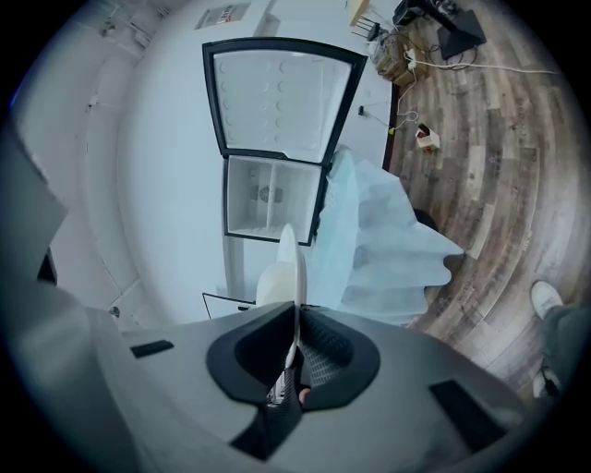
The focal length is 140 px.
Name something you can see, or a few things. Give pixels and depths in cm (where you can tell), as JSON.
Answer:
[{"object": "round table", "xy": [379, 248], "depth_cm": 32.8}, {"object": "fridge", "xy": [272, 200]}, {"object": "food", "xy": [271, 285]}, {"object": "plate", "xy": [288, 262]}, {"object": "floor", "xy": [499, 166]}, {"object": "shoe", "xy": [544, 300]}]

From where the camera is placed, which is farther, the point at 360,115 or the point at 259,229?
the point at 360,115

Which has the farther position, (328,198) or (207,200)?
(207,200)

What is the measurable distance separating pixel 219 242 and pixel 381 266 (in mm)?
1328

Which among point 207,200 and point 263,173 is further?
point 207,200

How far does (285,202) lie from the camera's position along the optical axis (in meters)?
0.83

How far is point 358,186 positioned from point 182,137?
1449 millimetres

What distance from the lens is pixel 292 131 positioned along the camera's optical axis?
42.2 centimetres

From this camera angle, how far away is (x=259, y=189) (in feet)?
2.64

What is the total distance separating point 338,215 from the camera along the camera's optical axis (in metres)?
0.45

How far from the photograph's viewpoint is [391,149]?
1053mm

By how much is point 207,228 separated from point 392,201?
139.6cm

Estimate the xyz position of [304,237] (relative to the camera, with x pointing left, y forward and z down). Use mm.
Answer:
(-42, 717, 20)

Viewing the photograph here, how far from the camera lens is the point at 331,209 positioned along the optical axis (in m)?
0.52

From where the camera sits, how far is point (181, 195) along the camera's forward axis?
1058 mm

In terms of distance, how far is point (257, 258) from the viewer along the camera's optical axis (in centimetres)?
142.0

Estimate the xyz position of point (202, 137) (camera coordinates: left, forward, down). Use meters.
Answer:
(0.766, 0.882, -0.797)

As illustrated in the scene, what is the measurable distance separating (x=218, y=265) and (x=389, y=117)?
2253 millimetres
